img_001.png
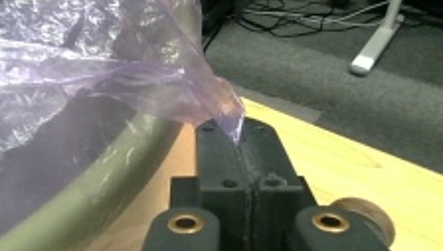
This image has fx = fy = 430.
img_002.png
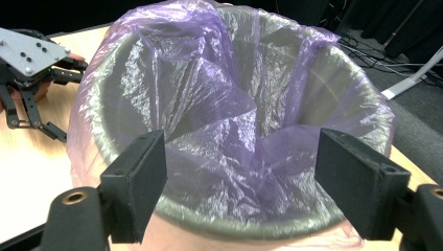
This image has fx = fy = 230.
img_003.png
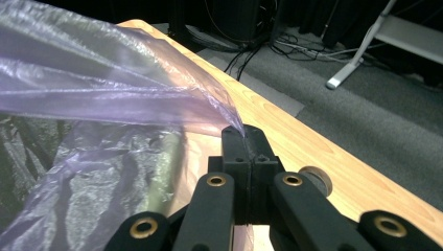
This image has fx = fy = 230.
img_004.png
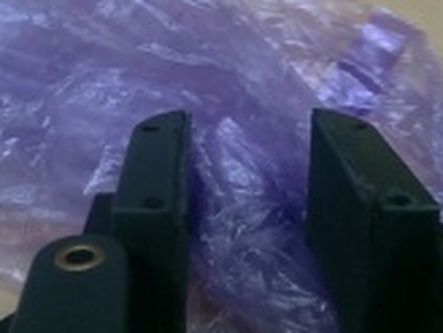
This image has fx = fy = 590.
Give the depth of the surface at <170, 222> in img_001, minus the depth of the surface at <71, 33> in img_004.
-4.8 cm.

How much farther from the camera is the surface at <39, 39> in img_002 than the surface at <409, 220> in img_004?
21.3 cm.

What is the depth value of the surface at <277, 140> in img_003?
About 35.6 cm.

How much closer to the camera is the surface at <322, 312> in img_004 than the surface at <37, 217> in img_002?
18.5 cm.

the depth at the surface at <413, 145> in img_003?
About 123.1 cm.

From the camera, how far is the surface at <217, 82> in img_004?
About 11.4 cm.

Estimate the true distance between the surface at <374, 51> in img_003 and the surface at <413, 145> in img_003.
About 78.7 cm.

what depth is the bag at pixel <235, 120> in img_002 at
About 18.3 cm.

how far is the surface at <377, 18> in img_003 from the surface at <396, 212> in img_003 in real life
About 153.6 cm.

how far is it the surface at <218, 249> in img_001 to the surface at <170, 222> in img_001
About 1.0 cm.

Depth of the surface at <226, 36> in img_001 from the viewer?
About 176.3 cm.

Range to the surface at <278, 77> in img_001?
About 155.9 cm.

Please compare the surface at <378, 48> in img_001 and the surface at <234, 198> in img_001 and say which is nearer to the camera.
The surface at <234, 198> in img_001.

